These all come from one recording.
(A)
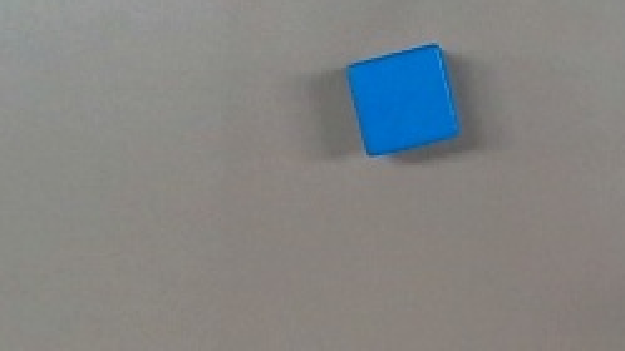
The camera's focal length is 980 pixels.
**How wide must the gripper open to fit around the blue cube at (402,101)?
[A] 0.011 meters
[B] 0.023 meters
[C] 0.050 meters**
C

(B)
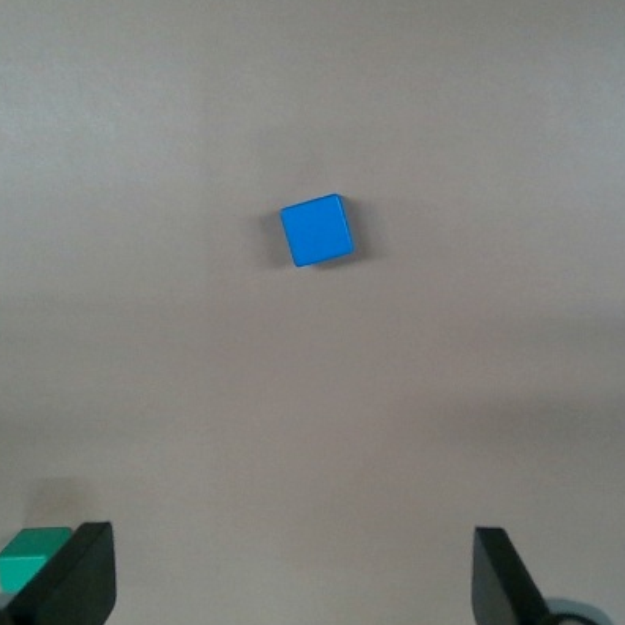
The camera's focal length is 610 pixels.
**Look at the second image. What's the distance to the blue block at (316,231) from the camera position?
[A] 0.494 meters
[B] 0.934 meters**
A

